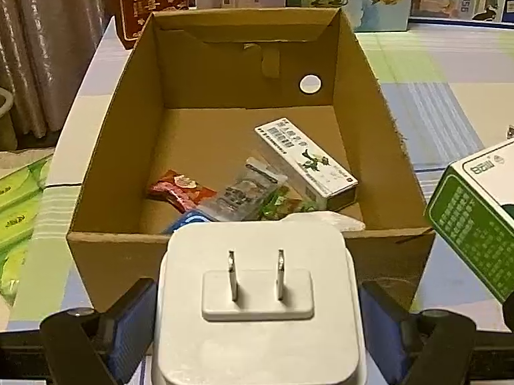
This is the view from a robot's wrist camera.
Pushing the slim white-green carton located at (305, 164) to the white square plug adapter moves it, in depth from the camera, closer
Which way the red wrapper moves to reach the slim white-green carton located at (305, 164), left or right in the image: right.
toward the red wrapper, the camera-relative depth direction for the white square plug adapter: farther
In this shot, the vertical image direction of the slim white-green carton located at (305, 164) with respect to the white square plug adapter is up.
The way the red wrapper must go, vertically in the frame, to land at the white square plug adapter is down.
